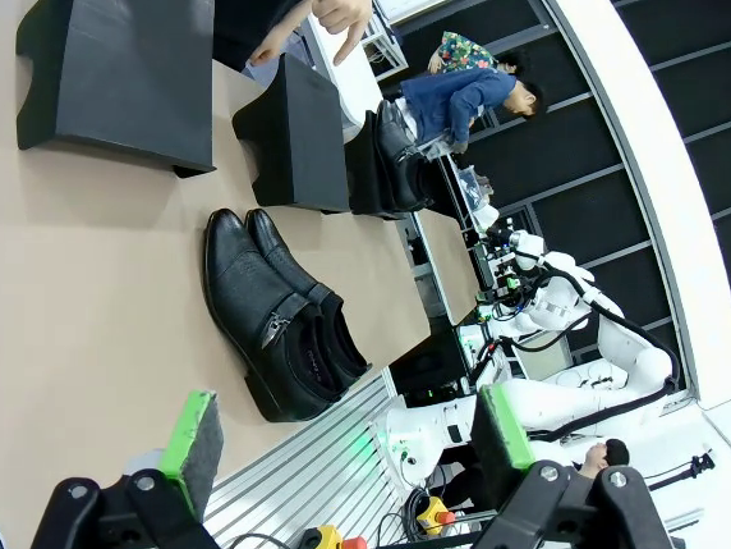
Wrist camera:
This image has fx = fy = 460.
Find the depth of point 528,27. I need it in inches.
Point 528,27 sits about 186.8 inches away.

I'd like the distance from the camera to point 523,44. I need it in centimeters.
Approximately 480.4 centimeters.

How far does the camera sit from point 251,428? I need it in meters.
That's 0.506 meters.

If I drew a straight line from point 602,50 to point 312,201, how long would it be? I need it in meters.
Straight line: 4.983 meters.

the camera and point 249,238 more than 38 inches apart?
No.

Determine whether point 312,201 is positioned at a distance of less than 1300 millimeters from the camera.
Yes.

